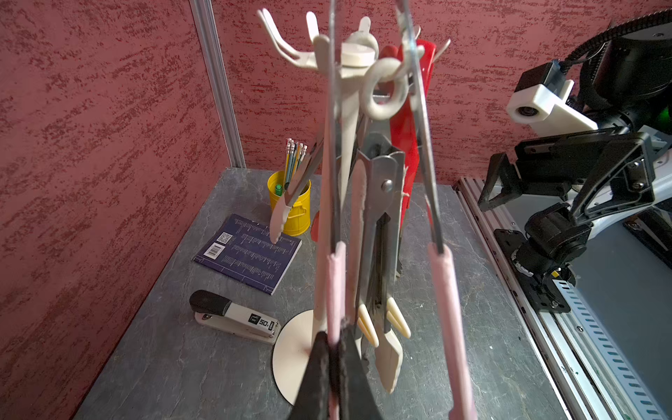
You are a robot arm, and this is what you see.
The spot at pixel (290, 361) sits 0.376 m from the camera.
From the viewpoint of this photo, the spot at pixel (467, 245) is 0.578 m away.
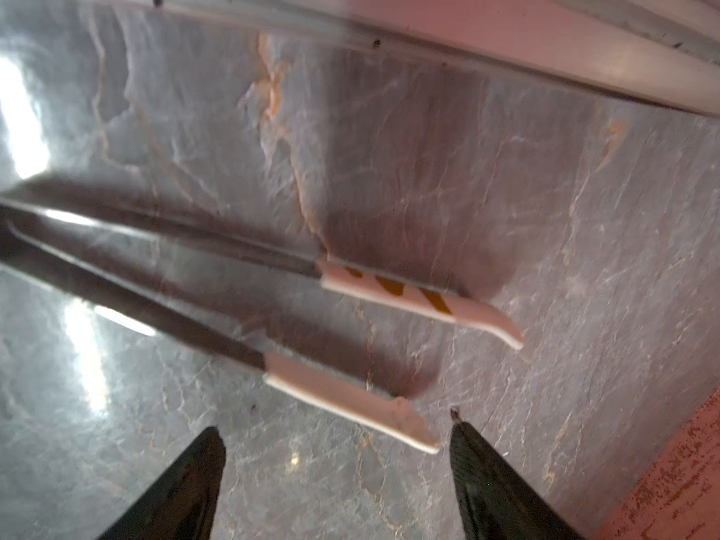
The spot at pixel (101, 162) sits 0.072 m from the camera.
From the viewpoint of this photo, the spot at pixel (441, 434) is 0.200 m away.
